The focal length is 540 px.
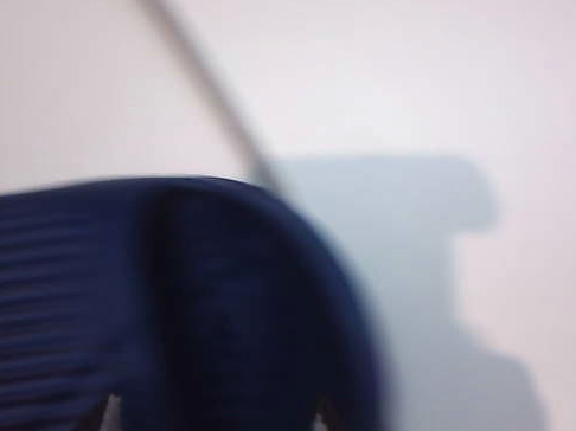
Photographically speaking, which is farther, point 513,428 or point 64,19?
point 64,19

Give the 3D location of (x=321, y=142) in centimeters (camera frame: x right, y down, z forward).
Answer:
(1.1, -2.5, 18.3)

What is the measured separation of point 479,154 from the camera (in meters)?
0.170

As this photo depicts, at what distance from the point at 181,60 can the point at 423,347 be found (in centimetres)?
13.2

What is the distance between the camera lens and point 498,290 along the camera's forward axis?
16.3cm

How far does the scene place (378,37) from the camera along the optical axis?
0.603 feet

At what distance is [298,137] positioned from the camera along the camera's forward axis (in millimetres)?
186

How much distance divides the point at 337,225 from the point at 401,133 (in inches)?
1.45

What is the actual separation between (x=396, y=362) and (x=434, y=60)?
9.7 cm

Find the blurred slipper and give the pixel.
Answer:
(116, 307)

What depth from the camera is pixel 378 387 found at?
165mm

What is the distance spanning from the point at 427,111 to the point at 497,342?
0.074 m

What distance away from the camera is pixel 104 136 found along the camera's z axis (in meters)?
0.204

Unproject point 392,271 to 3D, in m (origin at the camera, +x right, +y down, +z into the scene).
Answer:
(0.033, 0.018, 0.171)

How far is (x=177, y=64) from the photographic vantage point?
0.658ft

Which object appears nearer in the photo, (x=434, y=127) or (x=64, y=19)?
(x=434, y=127)

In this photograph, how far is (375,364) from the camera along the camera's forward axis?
6.58 inches
